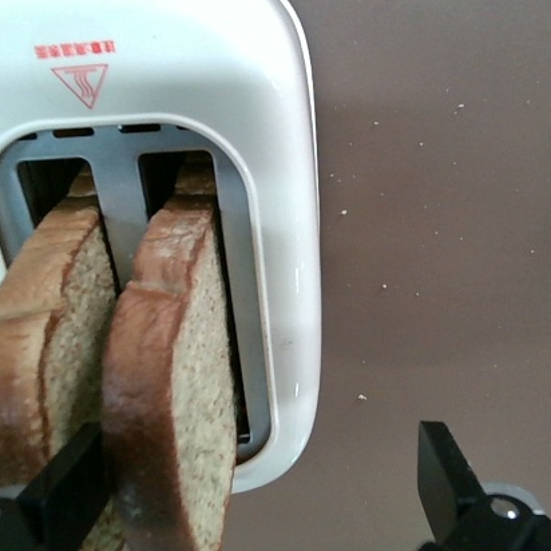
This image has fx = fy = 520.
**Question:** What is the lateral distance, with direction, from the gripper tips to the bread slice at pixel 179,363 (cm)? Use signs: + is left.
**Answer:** 2.2

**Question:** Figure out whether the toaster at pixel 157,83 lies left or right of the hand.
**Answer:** left

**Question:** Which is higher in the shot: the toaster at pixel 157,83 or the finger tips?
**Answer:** the toaster at pixel 157,83

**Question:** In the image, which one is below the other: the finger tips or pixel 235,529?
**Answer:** pixel 235,529

